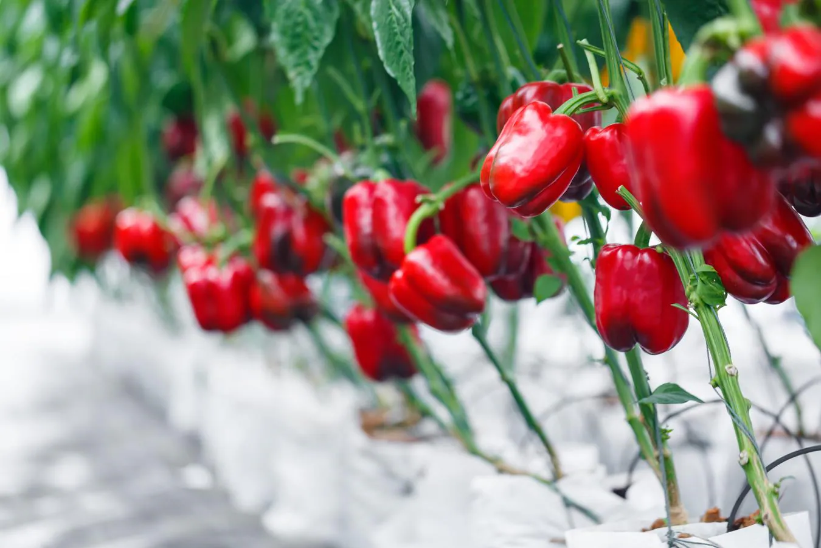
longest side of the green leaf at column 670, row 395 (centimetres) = 5.0
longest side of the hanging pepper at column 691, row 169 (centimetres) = 9.3
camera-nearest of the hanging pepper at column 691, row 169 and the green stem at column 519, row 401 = hanging pepper
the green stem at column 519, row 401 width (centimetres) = 1.0
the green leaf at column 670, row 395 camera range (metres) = 0.869
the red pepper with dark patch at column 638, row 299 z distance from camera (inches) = 34.5
